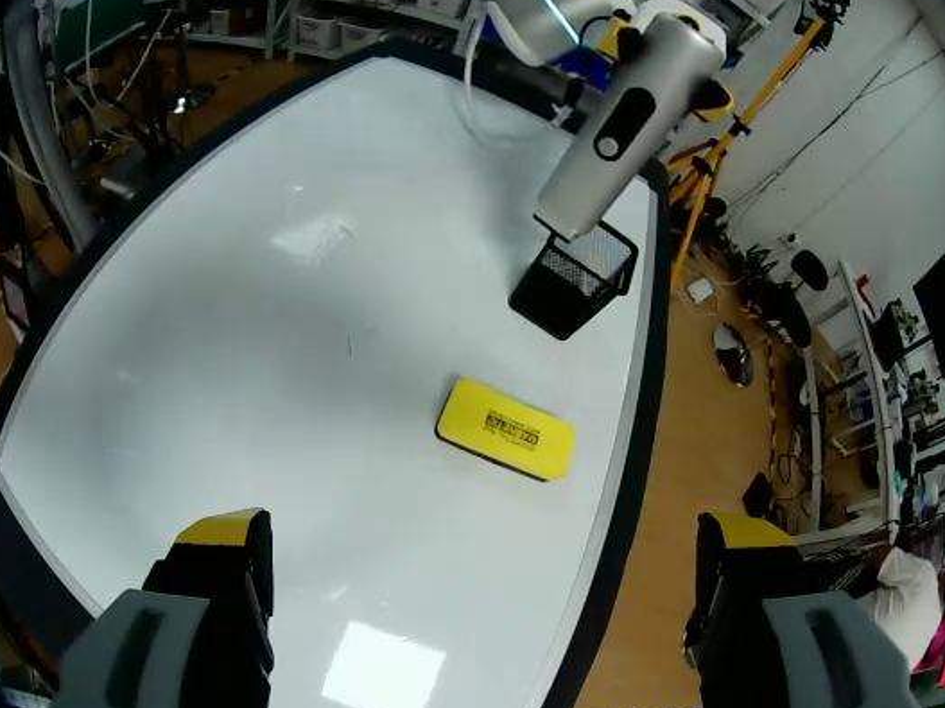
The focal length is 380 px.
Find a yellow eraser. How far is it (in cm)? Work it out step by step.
Position in the image: (481, 422)
Opposite edges: (447, 404), (570, 459)
Size in the image = √((570 − 447)² + (459 − 404)²) = 135 px
True size ≈ 10.8 cm
Depth = focal length × true size / size in the image = 380 × 10.8 / 135 = 30.4 cm
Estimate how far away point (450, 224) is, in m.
0.39
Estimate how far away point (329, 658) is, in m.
0.19
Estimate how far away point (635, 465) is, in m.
0.34
